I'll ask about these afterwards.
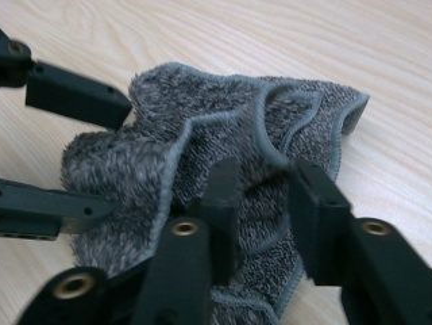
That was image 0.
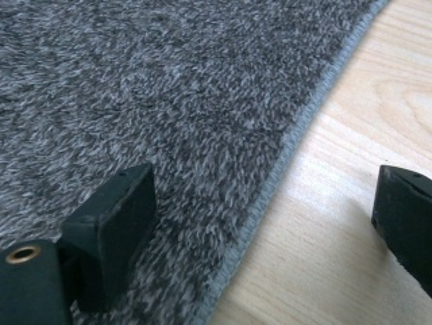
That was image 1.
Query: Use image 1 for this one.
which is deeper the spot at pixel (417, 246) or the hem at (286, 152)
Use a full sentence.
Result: Looking at the spot at pixel (417, 246) and the hem at (286, 152), the one further back is the hem at (286, 152).
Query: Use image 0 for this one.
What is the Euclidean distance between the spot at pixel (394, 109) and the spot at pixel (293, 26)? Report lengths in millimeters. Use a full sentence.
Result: From the spot at pixel (394, 109) to the spot at pixel (293, 26) it is 107 mm.
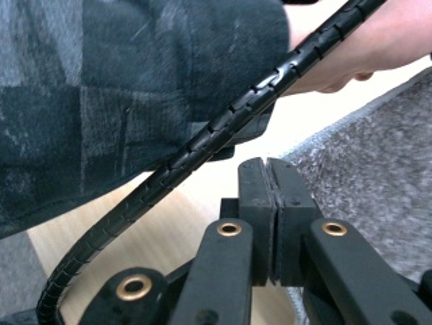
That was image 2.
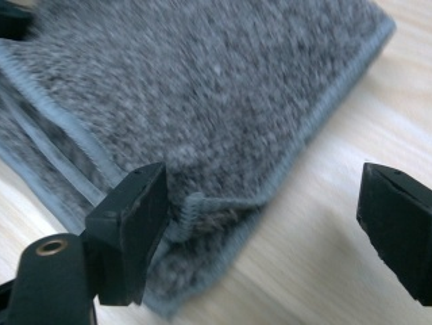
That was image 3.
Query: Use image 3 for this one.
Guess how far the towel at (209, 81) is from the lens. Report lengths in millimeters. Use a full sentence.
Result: In camera coordinates, the towel at (209, 81) has a depth of 106 mm.
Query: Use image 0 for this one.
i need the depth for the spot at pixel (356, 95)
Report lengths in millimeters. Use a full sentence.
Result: The distance between the camera and the spot at pixel (356, 95) comes out to 155 mm.
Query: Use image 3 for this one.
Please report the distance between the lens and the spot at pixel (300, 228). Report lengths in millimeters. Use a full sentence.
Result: Seen from the camera, the spot at pixel (300, 228) lies at a depth of 112 mm.
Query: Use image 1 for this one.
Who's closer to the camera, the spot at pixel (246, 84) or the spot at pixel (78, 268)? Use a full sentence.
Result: Comparing the spot at pixel (246, 84) with the spot at pixel (78, 268), the nearer to the camera is the spot at pixel (78, 268).
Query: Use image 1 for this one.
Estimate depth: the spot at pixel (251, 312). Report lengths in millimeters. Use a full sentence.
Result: The distance between the lens and the spot at pixel (251, 312) is 90 mm.
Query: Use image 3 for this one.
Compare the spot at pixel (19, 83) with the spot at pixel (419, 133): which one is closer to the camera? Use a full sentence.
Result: Of the spot at pixel (19, 83) and the spot at pixel (419, 133), the one in front from the camera's view is the spot at pixel (19, 83).
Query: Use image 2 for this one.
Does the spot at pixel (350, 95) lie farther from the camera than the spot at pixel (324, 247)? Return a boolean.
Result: true
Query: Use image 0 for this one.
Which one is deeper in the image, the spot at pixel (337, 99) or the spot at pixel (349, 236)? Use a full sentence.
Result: For the spot at pixel (349, 236) versus the spot at pixel (337, 99), the deeper object is the spot at pixel (337, 99).
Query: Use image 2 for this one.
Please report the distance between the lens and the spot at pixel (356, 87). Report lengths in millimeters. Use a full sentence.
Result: The camera is separated from the spot at pixel (356, 87) by 393 mm.
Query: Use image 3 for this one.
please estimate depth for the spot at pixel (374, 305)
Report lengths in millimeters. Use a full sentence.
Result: In camera coordinates, the spot at pixel (374, 305) has a depth of 99 mm.
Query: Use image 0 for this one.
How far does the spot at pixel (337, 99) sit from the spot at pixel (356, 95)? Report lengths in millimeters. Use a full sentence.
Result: Between the spot at pixel (356, 95) and the spot at pixel (337, 99), the distance is 11 mm.
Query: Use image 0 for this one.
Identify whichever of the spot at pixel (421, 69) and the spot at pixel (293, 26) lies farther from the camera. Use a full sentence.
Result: Comparing the spot at pixel (421, 69) with the spot at pixel (293, 26), the object at greater depth is the spot at pixel (293, 26).
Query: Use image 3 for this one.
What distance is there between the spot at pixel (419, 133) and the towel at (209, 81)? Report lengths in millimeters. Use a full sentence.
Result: As the crow flies, the spot at pixel (419, 133) to the towel at (209, 81) is 94 mm.
